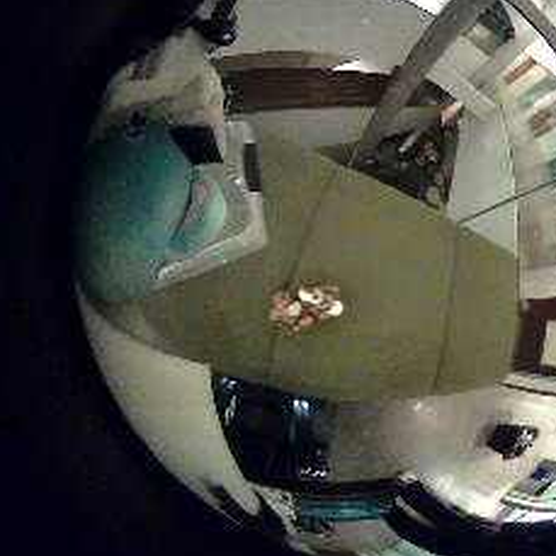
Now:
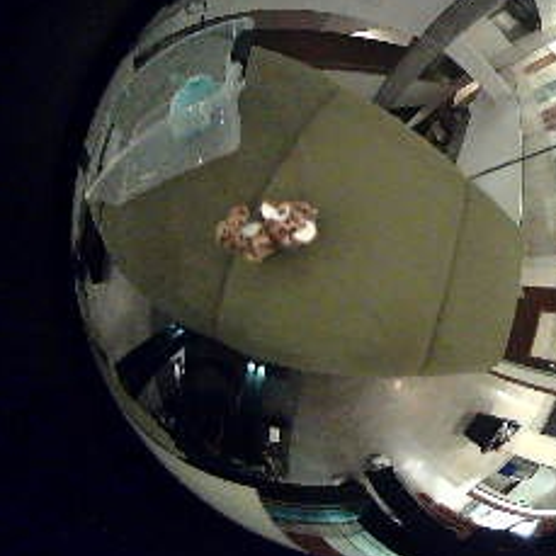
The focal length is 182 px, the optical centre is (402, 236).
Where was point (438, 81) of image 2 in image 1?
[424, 104]
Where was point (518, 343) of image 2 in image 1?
[529, 353]
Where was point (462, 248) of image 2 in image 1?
[457, 289]
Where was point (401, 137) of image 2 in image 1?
[397, 205]
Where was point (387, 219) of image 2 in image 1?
[391, 280]
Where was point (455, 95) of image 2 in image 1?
[442, 115]
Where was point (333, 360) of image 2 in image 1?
[362, 392]
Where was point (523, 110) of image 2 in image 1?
[509, 121]
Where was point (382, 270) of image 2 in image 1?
[392, 320]
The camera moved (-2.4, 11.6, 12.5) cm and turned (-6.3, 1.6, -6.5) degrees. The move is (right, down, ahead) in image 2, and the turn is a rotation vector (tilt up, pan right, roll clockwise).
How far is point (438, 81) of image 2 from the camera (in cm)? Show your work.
Match in image 1: (424, 104)
Lens distortion: too large to triangulate
Estimated depth ≈ 396.3 cm
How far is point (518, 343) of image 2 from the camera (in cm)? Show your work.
Match in image 1: (529, 353)
Lens distortion: too large to triangulate
Estimated depth ≈ 139.5 cm
